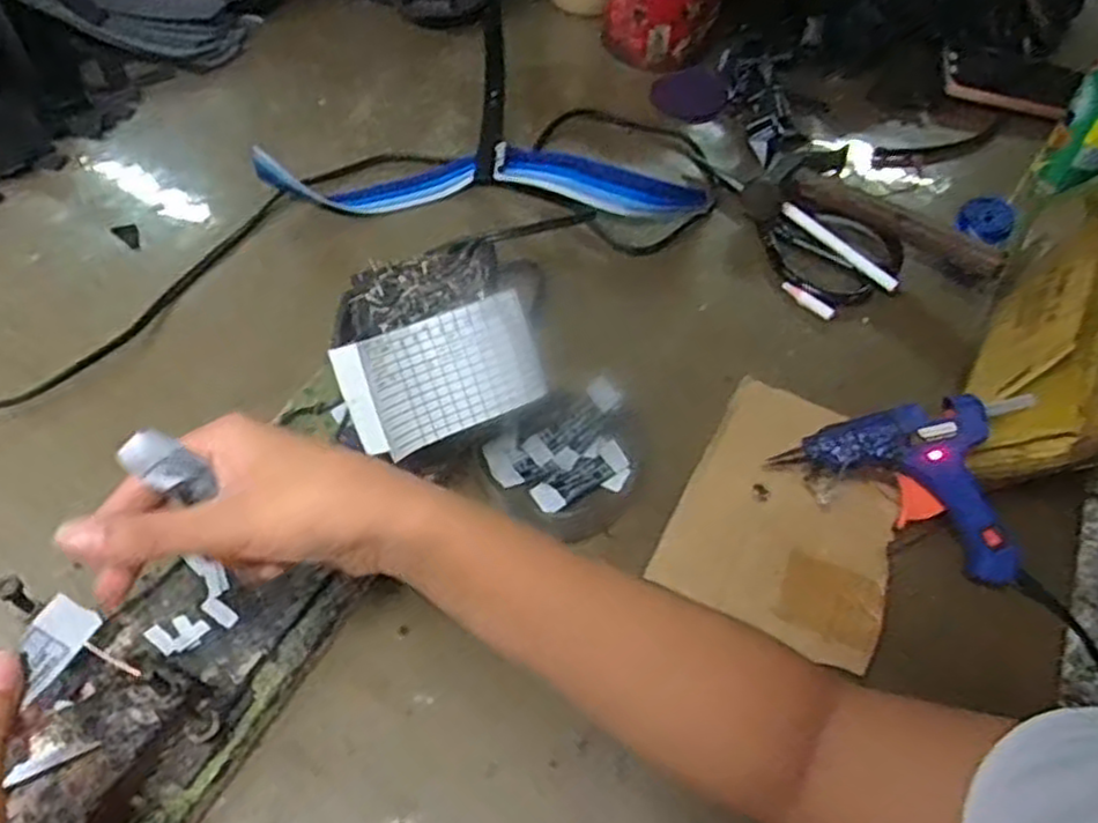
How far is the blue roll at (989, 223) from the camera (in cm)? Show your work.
Endpoints: (955, 220), (1016, 220)
Physical size ≈ 4.6 cm
Size in the image = 1016 − 955 = 61 px
Focal length ≈ 830 px
Distance = focal length × physical size ÷ size in the image = 830 × 4.6 ÷ 61 = 62.6 cm
